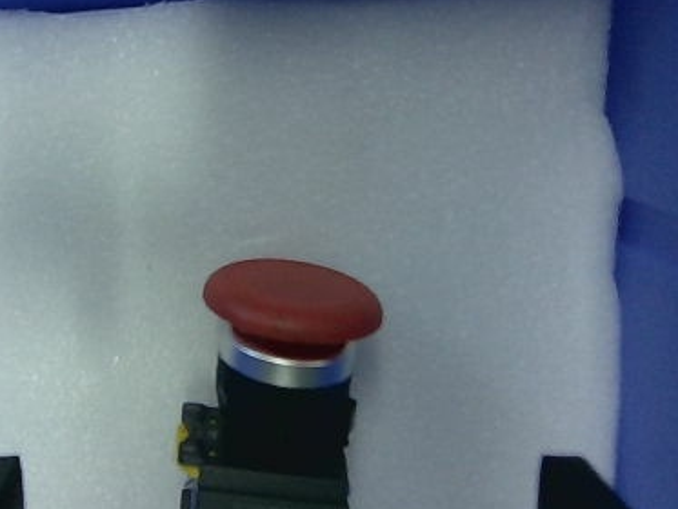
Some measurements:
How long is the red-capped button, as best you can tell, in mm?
Approximately 35 millimeters.
